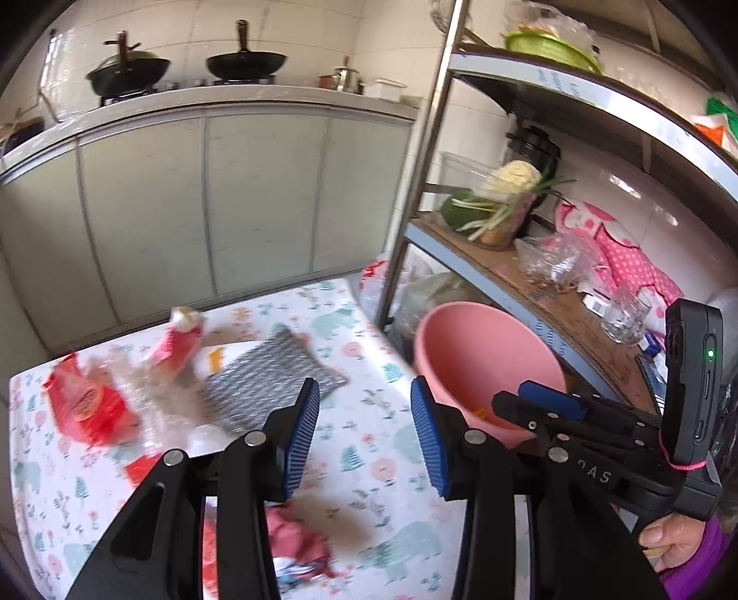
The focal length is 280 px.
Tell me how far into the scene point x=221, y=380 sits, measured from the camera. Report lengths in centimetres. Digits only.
24
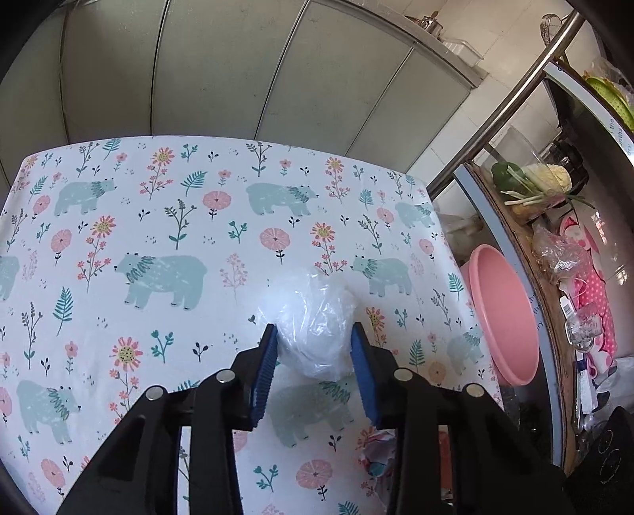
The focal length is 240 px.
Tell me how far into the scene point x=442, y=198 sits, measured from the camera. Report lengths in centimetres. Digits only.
97
